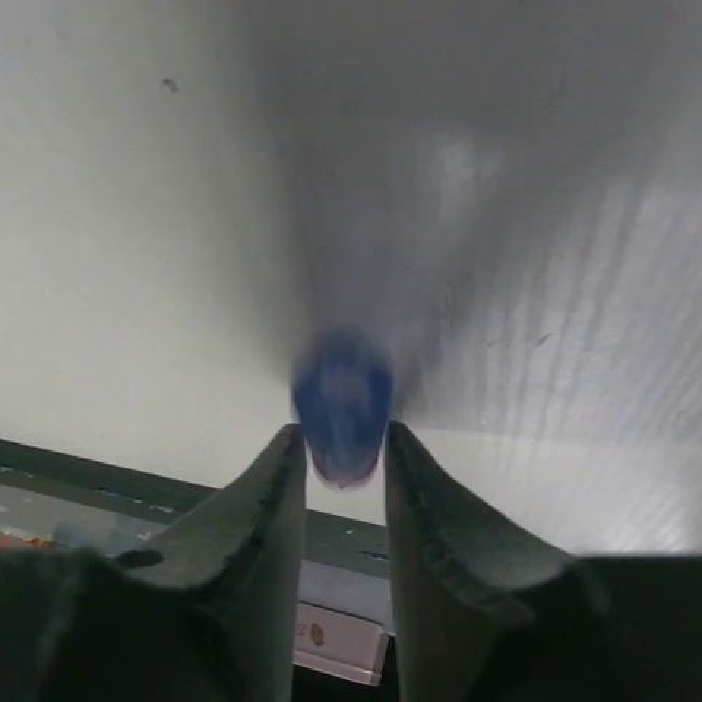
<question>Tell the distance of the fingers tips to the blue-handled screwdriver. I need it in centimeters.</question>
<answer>About 1.2 centimetres.</answer>
